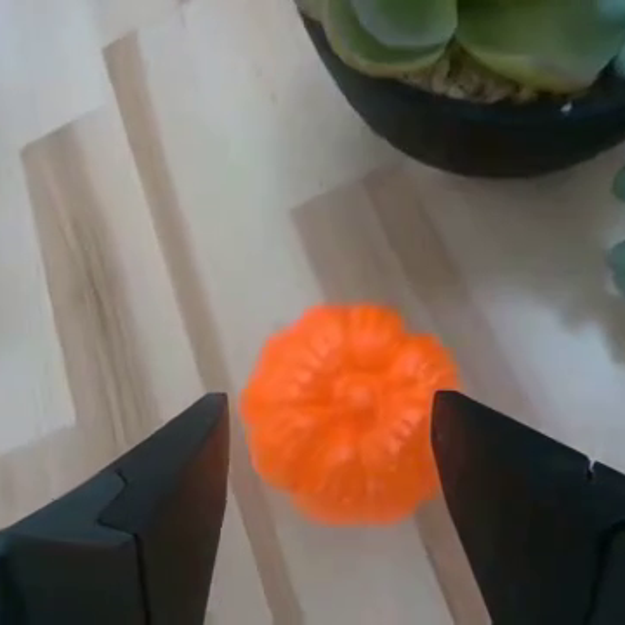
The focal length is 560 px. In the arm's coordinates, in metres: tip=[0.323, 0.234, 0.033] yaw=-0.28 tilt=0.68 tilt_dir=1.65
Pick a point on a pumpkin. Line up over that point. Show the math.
Pumpkin: pixel (349, 414)
Where the gripper would land: (342, 415)
Error right in the picture ≈ 0.001 m
Error up in the picture ≈ 0.000 m
Picture right, in the arm's axes = (cos(yaw), sin(yaw)) = (cos(-0.28), sin(-0.28)) = (0.961, -0.276)
Picture up, in the arm's axes = (-sin(yaw), cos(yaw)) = (0.276, 0.961)
Move = error right × picture right + error up × picture up = 0.001 × (0.961, -0.276) + 0.000 × (0.276, 0.961) = (0.001, 0.000) m
New position = tip + move = (0.323, 0.234) + (0.001, 0.000) = (0.324, 0.234) m
Length of the move = √(0.001² + 0.000²) = 0.001 m
Lined up already (within 0.02 m)? 0.001 < 0.02, so yes
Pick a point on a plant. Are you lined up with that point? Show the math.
Plant: pixel (504, 70)
Where the gripper would land: (342, 415)
Error right in the picture ≈ 0.036 m
Error up in the picture ≈ 0.058 m
Picture right, in the arm's axes = (cos(yaw), sin(yaw)) = (cos(-0.28), sin(-0.28)) = (0.961, -0.276)
Picture up, in the arm's axes = (-sin(yaw), cos(yaw)) = (0.276, 0.961)
Move = error right × picture right + error up × picture up = 0.036 × (0.961, -0.276) + 0.058 × (0.276, 0.961) = (0.051, 0.046) m
New position = tip + move = (0.323, 0.234) + (0.051, 0.046) = (0.374, 0.280) m
Length of the move = √(0.051² + 0.046²) = 0.069 m
Lined up (within 0.02 m)? 0.069 ≥ 0.02, so no
